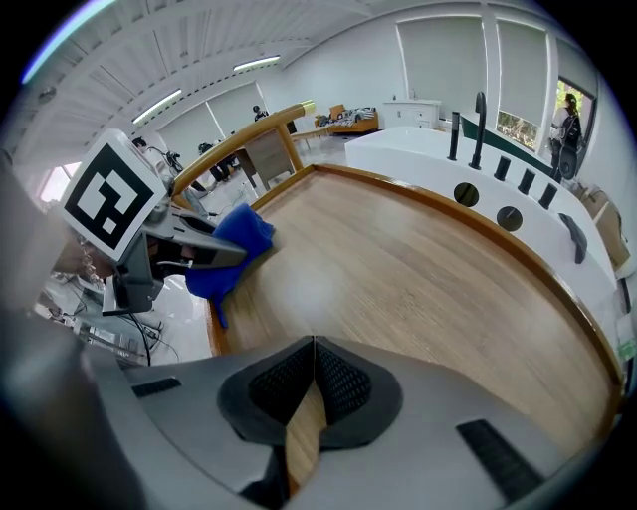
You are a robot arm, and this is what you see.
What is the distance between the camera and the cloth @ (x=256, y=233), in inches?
approximately 7.2 inches
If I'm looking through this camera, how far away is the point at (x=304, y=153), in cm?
approximately 296.1 centimeters
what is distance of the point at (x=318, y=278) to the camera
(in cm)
approximately 15.2 centimeters
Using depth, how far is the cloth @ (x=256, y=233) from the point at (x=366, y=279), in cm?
approximately 14.0 centimeters
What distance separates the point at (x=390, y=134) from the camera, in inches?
approximately 28.5 inches
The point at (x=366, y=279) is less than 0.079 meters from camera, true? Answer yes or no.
no
